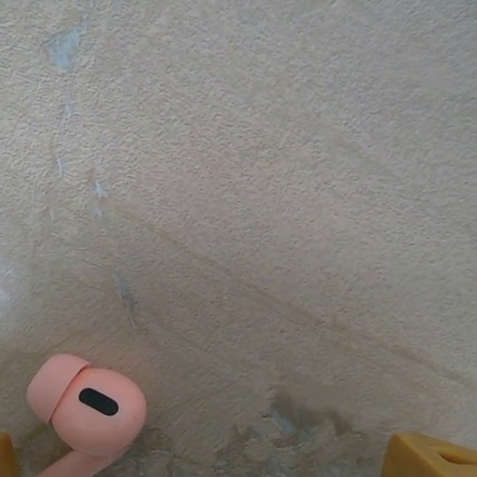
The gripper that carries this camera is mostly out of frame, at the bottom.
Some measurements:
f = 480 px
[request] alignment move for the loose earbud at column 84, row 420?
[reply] 2.2 centimetres left / 1.4 centimetres up.
